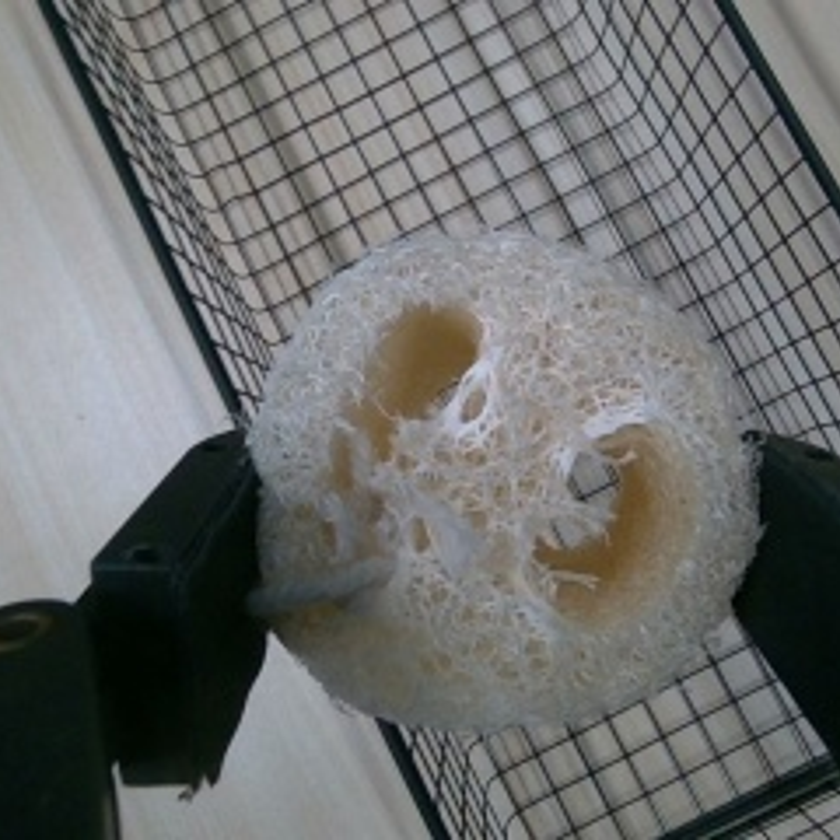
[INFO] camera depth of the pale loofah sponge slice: 0.072m.
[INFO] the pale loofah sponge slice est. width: 0.050m.
